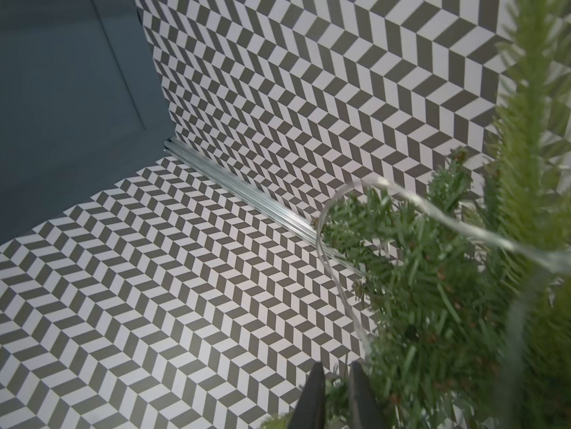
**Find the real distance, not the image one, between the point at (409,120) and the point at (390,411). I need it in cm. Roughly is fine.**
33

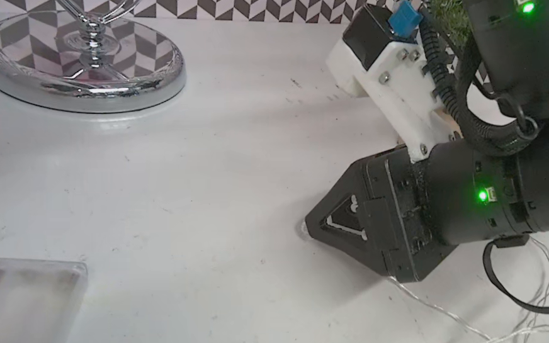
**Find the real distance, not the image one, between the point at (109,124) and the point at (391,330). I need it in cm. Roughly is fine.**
27

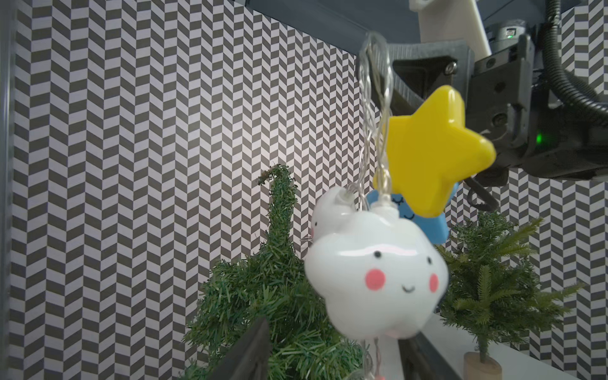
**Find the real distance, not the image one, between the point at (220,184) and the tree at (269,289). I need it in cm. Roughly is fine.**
39

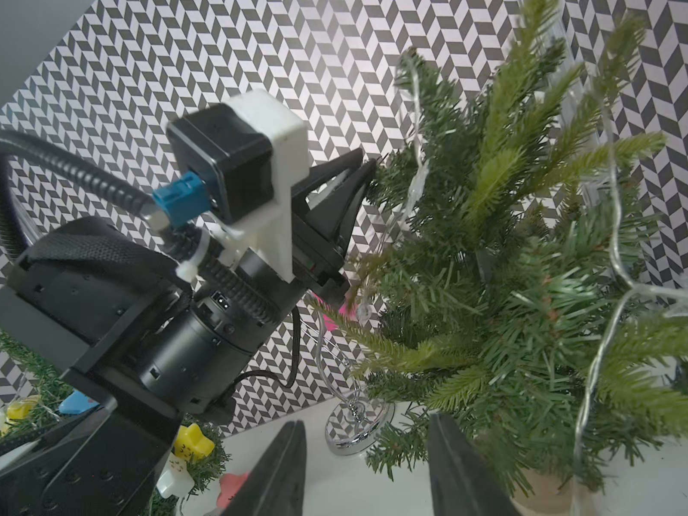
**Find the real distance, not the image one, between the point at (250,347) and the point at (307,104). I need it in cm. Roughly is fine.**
48

